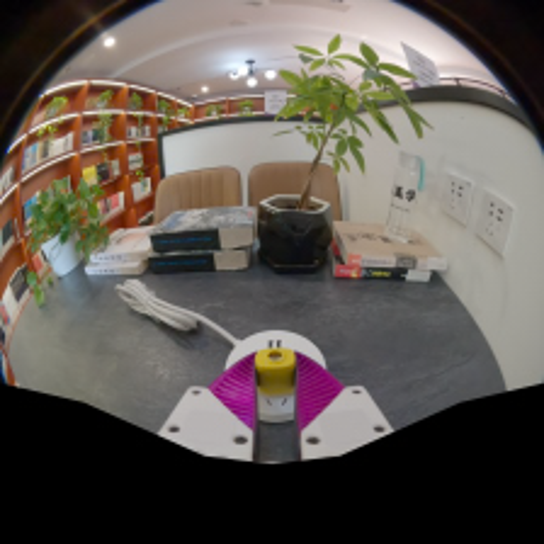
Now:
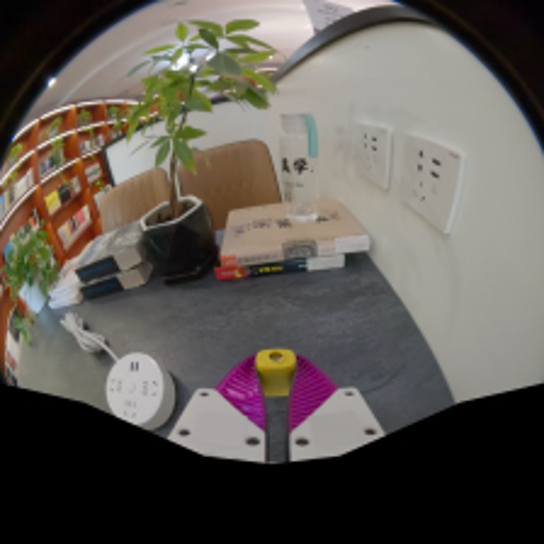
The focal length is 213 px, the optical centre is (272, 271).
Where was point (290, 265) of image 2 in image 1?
[395, 273]
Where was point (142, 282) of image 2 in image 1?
[243, 266]
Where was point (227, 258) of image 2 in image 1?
[353, 256]
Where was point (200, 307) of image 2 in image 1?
[323, 296]
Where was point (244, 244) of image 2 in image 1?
[363, 248]
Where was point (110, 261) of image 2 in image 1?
[212, 234]
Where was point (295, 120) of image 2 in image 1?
[410, 159]
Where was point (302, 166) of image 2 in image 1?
[412, 196]
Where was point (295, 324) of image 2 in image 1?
[409, 316]
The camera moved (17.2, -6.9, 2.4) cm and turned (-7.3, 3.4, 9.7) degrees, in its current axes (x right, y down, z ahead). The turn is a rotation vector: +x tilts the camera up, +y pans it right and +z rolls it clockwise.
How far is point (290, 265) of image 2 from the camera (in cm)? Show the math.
Match in image 1: (395, 273)
Lens distortion: too large to triangulate
Depth by eye ≈ 32.8 cm
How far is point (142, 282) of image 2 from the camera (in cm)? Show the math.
Match in image 1: (243, 266)
Lens distortion: too large to triangulate
Depth by eye ≈ 35.9 cm
